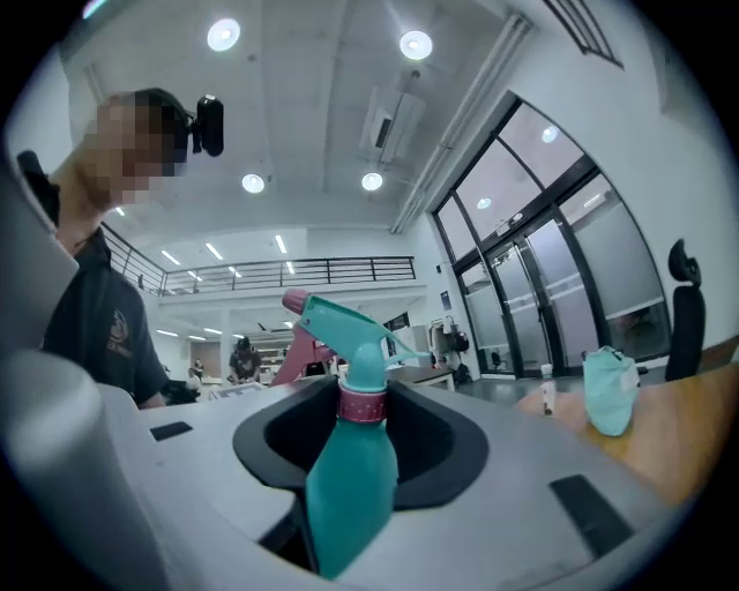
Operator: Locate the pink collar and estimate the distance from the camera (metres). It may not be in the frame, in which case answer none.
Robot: (360, 403), 0.09 meters
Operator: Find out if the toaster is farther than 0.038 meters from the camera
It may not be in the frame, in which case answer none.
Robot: none
